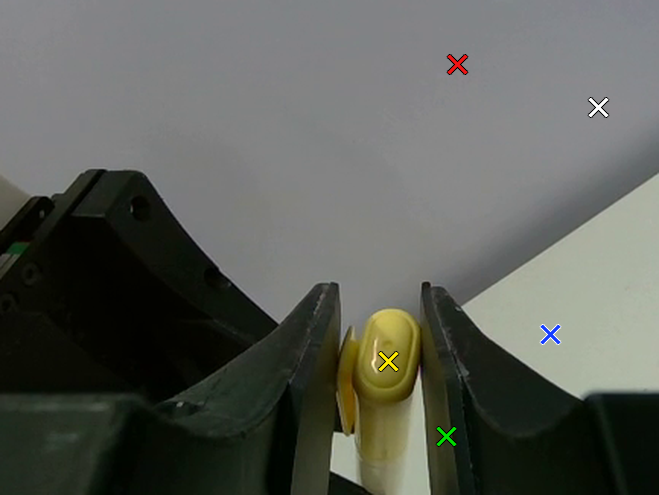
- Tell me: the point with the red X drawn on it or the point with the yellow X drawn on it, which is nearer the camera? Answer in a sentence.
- The nearer to the camera, of the point with the red X drawn on it and the point with the yellow X drawn on it, is the point with the yellow X drawn on it.
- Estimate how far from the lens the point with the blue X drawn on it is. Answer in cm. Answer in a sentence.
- The point with the blue X drawn on it is at a depth of 55.6cm.
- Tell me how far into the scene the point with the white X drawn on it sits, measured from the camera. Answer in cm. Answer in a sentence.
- The camera is separated from the point with the white X drawn on it by 59.6cm.
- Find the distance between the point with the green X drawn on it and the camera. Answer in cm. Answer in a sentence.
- The camera is separated from the point with the green X drawn on it by 8.5cm.
